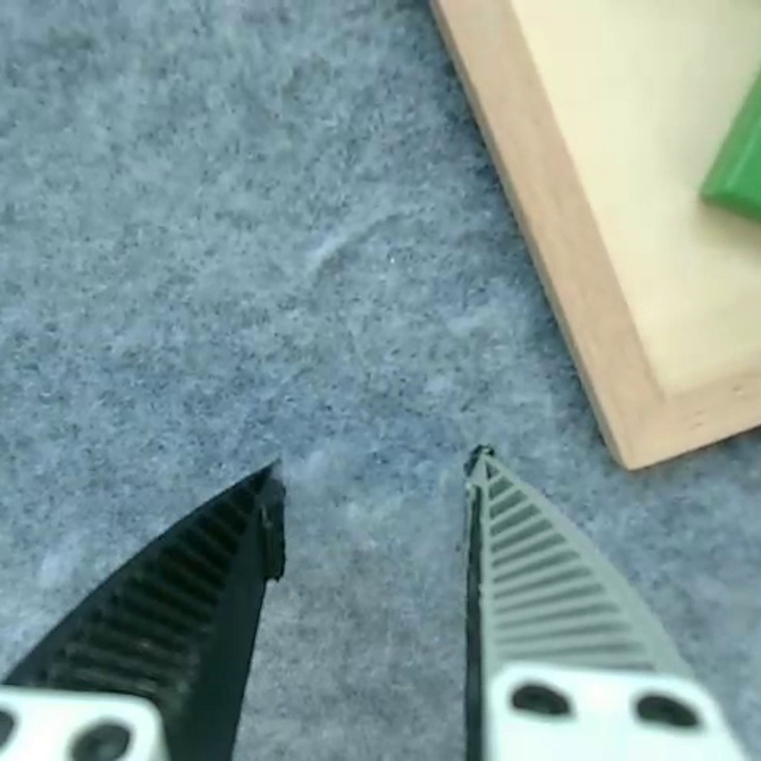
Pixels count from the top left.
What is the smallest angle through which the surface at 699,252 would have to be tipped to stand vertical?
Approx. 88°.
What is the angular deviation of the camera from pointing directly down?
Approx. 11°.
